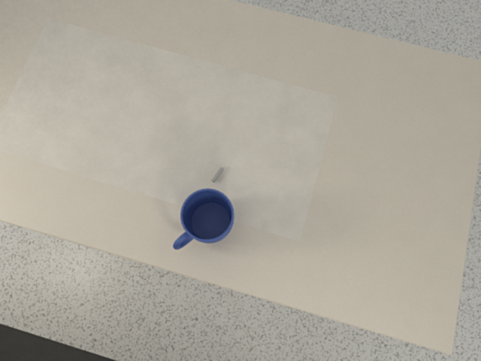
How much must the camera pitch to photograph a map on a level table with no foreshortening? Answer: 14°
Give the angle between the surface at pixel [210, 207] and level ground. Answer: 2°
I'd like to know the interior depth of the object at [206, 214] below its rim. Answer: 73 millimeters
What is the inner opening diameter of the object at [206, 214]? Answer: 76 millimeters
